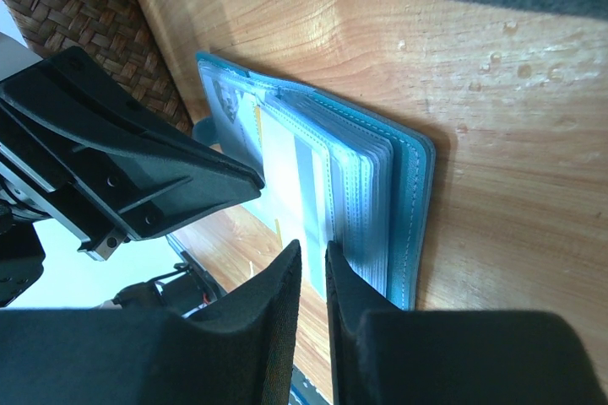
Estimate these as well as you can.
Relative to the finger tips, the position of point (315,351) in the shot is lower.
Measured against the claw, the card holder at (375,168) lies right.
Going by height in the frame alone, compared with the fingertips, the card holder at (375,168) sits higher.
